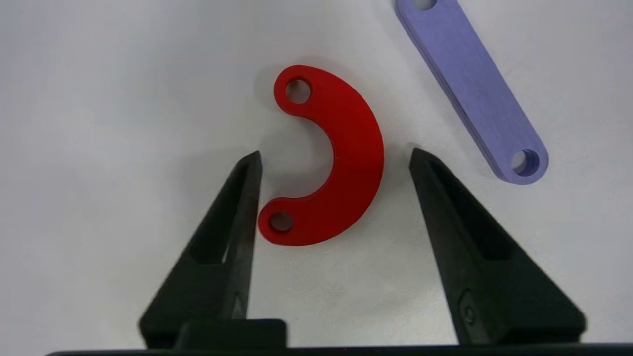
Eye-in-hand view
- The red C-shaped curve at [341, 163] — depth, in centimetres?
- 11.7 centimetres
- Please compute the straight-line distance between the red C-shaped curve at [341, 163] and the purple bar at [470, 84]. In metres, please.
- 0.053 metres
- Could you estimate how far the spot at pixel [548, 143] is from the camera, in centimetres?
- 11.8 centimetres
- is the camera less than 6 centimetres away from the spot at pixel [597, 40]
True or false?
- false
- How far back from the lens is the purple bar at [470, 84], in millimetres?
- 112 millimetres
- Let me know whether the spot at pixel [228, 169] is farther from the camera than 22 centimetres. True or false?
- false
